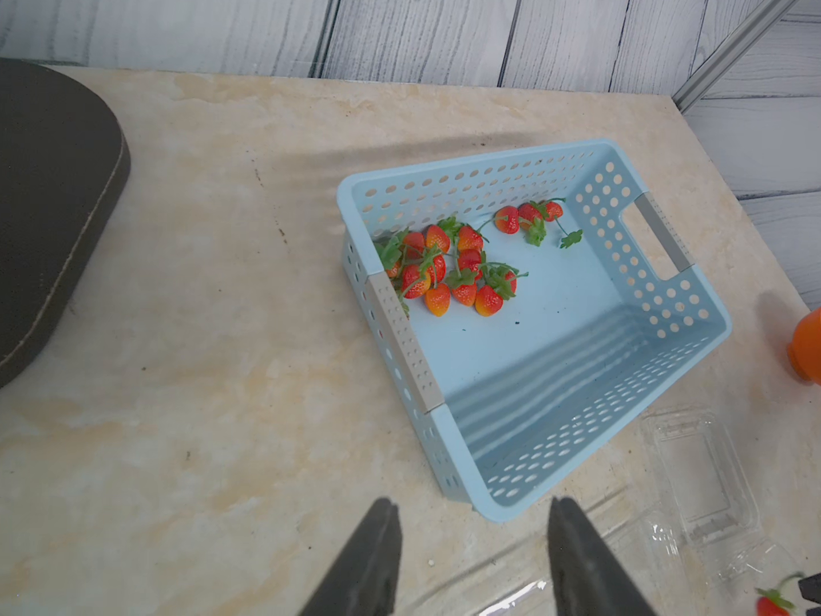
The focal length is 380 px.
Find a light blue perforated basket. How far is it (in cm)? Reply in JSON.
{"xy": [525, 385], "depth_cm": 32.2}
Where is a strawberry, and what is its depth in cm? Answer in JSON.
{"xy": [437, 297], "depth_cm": 30.2}
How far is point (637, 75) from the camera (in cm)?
61.9
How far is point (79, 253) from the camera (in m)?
0.221
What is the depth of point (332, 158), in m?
0.340
